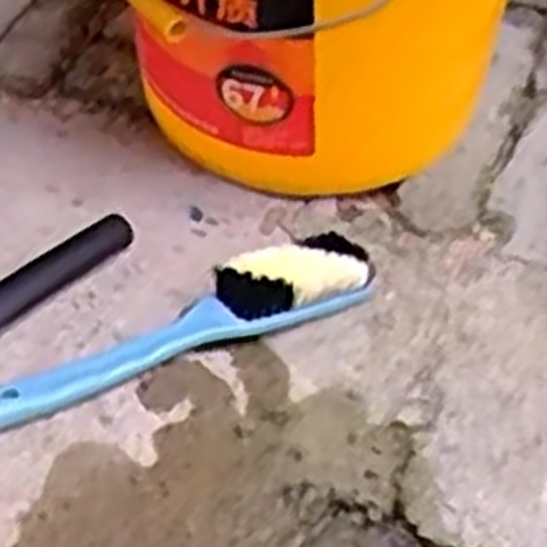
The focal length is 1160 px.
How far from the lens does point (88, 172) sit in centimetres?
73.5

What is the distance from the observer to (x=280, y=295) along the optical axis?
2.084 feet

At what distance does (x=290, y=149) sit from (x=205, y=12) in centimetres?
10.6

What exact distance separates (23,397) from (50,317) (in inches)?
2.77

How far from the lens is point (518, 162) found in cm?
75.2

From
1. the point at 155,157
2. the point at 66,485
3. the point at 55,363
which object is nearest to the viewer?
the point at 66,485

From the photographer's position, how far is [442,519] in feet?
1.85

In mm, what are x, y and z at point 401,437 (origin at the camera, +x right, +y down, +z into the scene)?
(62, 80, 595)

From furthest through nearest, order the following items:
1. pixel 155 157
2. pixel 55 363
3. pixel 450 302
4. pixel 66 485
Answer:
pixel 155 157
pixel 450 302
pixel 55 363
pixel 66 485

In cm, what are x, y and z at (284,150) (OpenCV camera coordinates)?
(0.6, -7.4, 70.2)

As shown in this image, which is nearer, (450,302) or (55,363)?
(55,363)

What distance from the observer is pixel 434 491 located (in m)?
0.57

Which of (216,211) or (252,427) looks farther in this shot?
(216,211)

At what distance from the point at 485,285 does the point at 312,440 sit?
0.16 meters

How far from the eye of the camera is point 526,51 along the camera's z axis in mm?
826

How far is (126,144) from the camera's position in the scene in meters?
0.77

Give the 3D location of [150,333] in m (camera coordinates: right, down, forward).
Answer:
(-0.066, 0.032, 0.628)

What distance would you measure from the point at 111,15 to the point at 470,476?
1.427 ft

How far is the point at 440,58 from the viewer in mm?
671

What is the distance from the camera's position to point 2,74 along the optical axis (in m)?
0.80

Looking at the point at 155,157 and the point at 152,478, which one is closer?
the point at 152,478

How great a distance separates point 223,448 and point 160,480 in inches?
1.43

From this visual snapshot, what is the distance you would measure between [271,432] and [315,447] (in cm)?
2.3
